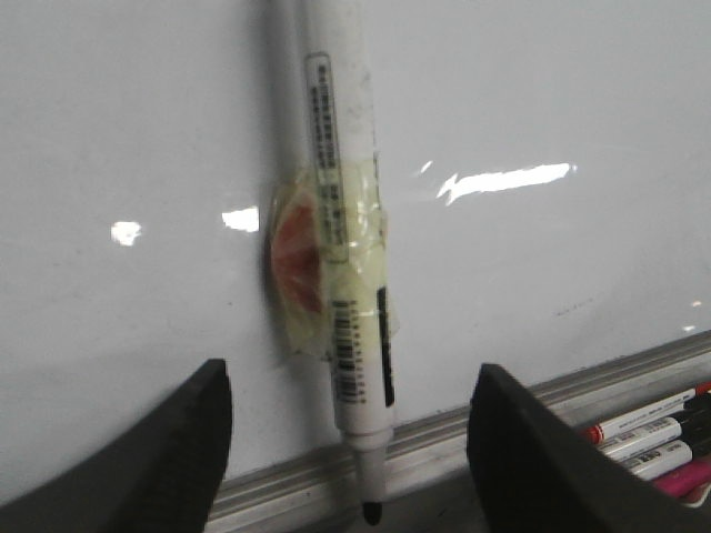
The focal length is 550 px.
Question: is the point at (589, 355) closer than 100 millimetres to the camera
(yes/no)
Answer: No.

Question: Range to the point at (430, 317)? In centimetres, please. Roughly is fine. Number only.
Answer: 16

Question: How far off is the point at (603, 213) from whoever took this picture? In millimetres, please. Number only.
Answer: 199

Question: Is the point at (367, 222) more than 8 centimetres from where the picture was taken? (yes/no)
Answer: Yes.

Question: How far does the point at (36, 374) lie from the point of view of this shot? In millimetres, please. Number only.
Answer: 119

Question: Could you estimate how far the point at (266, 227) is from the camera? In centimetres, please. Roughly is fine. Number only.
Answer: 14

